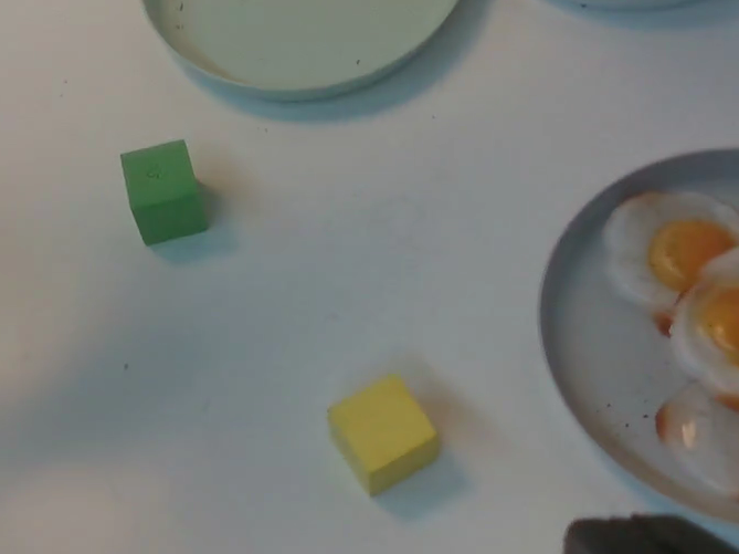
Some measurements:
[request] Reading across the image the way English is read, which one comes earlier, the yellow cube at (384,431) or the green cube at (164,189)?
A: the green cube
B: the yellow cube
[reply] A
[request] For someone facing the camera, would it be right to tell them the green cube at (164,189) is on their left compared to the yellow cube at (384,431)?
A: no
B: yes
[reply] A
